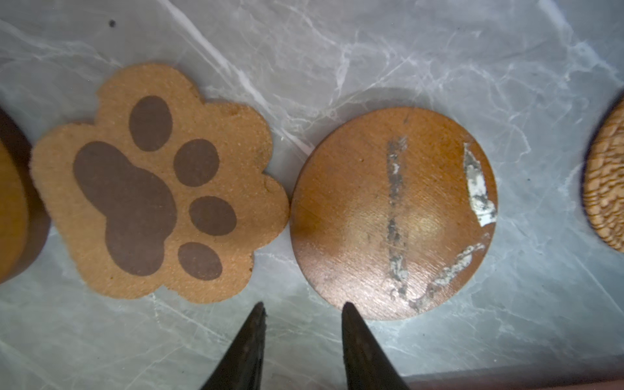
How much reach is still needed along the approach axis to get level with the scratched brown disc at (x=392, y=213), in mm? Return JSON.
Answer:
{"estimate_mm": 34}
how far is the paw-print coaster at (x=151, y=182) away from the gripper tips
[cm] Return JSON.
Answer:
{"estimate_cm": 9.5}
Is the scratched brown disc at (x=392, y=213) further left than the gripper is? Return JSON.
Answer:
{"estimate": false}
